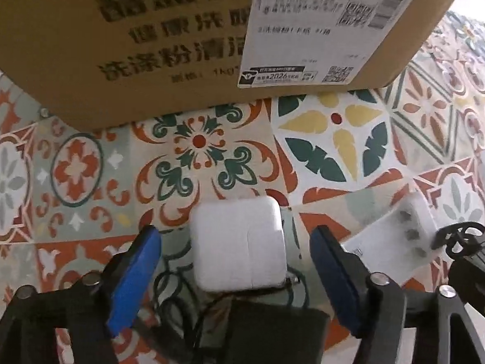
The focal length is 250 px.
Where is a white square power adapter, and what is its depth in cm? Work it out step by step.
Position in the image: (238, 248)
Endpoints: (192, 249), (283, 240)
Size in the image = sqrt((283 - 192)**2 + (249 - 240)**2) = 91 px
True size ~ 4.3 cm
Distance from the camera = focal length * true size / size in the image = 250 * 4.3 / 91 = 11.8 cm
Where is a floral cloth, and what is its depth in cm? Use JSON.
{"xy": [36, 200], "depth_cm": 14.9}
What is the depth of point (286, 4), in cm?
8.4
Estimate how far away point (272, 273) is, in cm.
10.8
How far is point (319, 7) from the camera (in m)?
0.086
